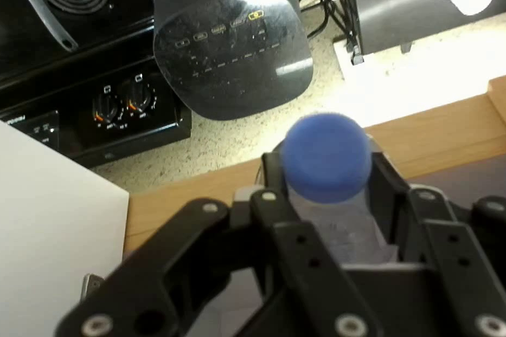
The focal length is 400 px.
> Tell me how wide the blue cap is. Report lengths in cm. Round it. Answer in a sentence.
My estimate is 3 centimetres.
> Distance of the blue cap from the lens? Report lengths in cm. Round it. Tell me briefly.
Looks like 15 centimetres.
